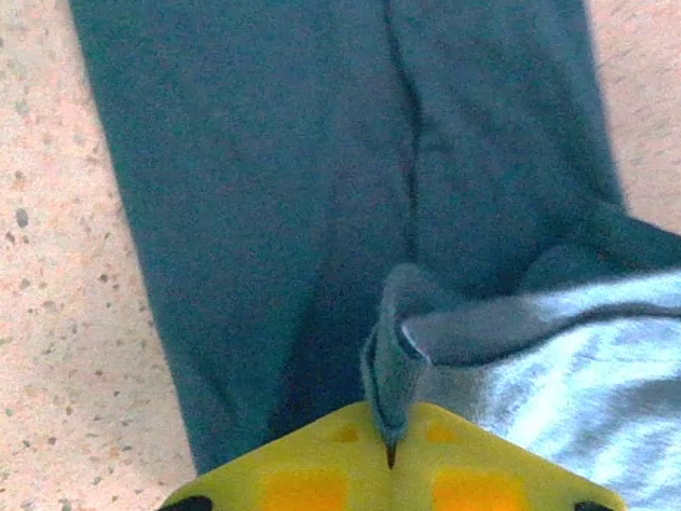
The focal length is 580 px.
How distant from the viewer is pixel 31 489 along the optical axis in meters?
0.18

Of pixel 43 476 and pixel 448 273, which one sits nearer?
pixel 43 476

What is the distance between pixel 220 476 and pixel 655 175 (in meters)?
0.26

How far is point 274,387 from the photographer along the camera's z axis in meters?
0.20

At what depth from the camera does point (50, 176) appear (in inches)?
7.18

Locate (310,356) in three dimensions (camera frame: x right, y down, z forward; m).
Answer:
(-0.010, 0.036, 0.208)

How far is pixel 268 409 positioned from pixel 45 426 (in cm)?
6.8

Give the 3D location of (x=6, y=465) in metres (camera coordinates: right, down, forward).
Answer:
(-0.099, 0.063, 0.182)

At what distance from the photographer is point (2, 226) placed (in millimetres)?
179

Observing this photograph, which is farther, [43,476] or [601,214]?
[601,214]

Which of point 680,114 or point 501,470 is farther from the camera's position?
point 680,114

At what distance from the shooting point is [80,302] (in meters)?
0.19

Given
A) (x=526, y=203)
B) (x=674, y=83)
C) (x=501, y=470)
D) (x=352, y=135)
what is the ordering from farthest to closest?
(x=674, y=83) → (x=526, y=203) → (x=352, y=135) → (x=501, y=470)

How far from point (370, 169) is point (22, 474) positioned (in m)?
0.15

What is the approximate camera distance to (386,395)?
0.09m

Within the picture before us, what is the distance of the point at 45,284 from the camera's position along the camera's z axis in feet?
0.60

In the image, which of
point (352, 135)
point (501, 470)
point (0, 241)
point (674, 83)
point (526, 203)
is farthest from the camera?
point (674, 83)

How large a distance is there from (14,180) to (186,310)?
0.07 m

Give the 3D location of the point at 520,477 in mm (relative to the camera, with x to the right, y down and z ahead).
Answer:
(22, 27, 69)

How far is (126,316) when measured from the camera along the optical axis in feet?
0.63

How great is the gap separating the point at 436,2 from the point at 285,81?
0.07 m

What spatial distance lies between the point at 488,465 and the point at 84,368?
0.15 m

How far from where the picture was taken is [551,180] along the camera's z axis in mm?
240
